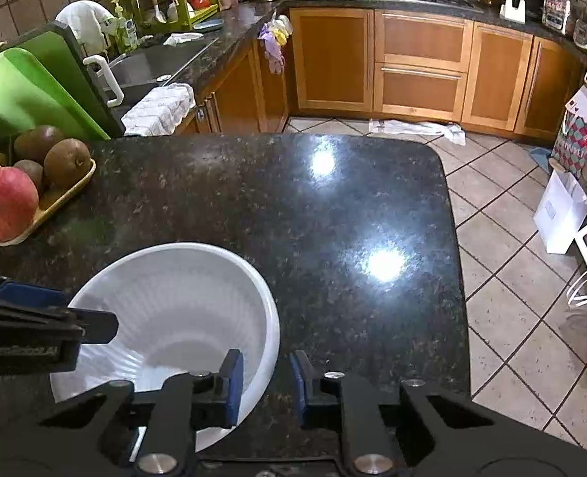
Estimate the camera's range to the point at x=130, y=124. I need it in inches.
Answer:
29 in
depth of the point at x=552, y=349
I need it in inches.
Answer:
45 in
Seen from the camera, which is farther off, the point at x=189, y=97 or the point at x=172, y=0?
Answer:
The point at x=172, y=0
